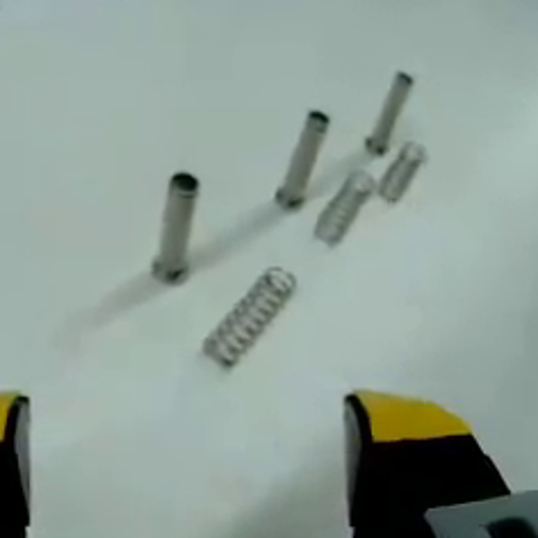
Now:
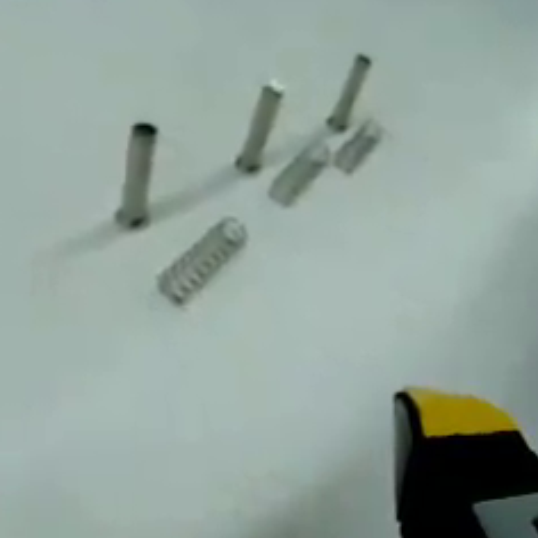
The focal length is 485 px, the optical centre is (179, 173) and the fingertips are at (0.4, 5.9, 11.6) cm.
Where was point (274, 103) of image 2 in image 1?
[320, 130]
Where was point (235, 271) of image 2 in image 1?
[285, 323]
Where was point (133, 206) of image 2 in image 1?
[171, 257]
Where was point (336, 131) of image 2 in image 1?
[375, 154]
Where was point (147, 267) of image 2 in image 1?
[191, 330]
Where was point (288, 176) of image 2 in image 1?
[334, 211]
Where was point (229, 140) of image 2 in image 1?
[266, 172]
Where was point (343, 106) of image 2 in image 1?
[382, 126]
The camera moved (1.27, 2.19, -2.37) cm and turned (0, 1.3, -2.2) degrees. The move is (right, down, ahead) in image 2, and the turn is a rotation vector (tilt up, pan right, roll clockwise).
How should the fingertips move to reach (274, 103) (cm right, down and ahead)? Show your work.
Same point in image 1: (320, 130)
Lens distortion: small
Corrected for the turn = (320, 130) rotated by (0, -1.3, 2.2) degrees = (310, 135)
Parallax in x = 310 − 274 = 36 px
Pixels from centre = 310 − 179 = 131 px
Depth = (focal length × move right − pixels from centre × move ahead) / parallax = (485 × 1.27 − 131 × (-2.37)) / 36 = (615.95 − (-310.47)) / 36 = 926.42 / 36 = 25.7 cm
Right of the camera ≈ 5.2 cm
Down from the camera ≈ -3.8 cm
Offset = (right, down, depth) − fingertips = (5.2, -3.8, 25.7) − (0.4, 5.9, 11.6) = (4.8, -9.7, 14.1) cm
Would the fingertips close on that exact spot? no
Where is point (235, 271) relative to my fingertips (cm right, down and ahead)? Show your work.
Same point in image 1: (285, 323)
Lens distortion: too large to triangulate
Depth ≈ 23.0 cm
Right of the camera = (x − centre x) × depth / focal length = (235 − 179) × 23.0 / 485 = 2.7 cm
Down from the camera = (y − centre y) × depth / focal length = (271 − 173) × 23.0 / 485 = 4.6 cm
Offset = (right, down, depth) − fingertips = (2.7, 4.6, 23.0) − (0.4, 5.9, 11.6) = (2.3, -1.3, 11.4) cm
Would the fingertips close on that exact spot? no
